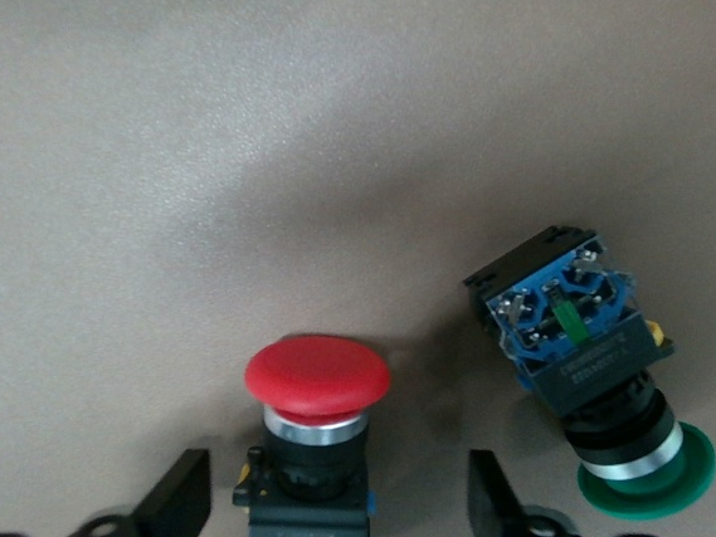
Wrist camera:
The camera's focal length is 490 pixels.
The red button at <316, 408> lies at a distance from the point at <11, 264> of about 10.0 centimetres.
Depth-wise, of the point at <381, 347> and the red button at <316, 408>, the nearer is the red button at <316, 408>.
The camera depth at the point at <482, 508> is 12.8 centimetres.
Along the camera's viewing axis, the point at <217, 478> is 15.7 centimetres out.
The point at <495, 35> sits 13.5 centimetres from the camera.
The estimated distance from the point at <495, 35> to the point at <381, 347> is 9.5 centimetres.
The direct distance between the point at <654, 298> and the point at <217, 478> works out to 15.1 centimetres.
The depth of the point at <11, 264> is 14.4 centimetres.
